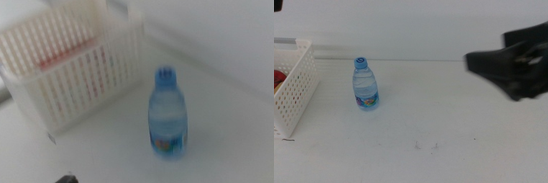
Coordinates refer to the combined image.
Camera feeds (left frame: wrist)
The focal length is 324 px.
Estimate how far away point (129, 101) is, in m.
0.666
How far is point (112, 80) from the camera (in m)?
0.644
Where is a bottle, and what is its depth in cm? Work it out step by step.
Position in the image: (167, 114)
Edges: (148, 114), (186, 111)
Span in the image = √((186 − 148)² + (114 − 111)²) = 38 px
True span ≈ 5.9 cm
Depth = focal length × true span ÷ span in the image = 324 × 5.9 ÷ 38 = 50.3 cm
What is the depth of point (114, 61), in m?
0.621
